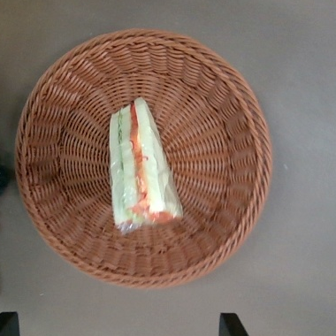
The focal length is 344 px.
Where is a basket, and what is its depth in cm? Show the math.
Location: (233, 213)
Endpoints: (143, 29), (143, 287)
Size in the image = 287 - 29 = 258 px
Physical size ≈ 28.7 cm
Depth = focal length · physical size / size in the image = 344 · 28.7 / 258 = 38.3 cm
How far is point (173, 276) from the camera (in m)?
0.408
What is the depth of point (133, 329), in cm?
50.4
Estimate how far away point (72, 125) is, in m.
0.425
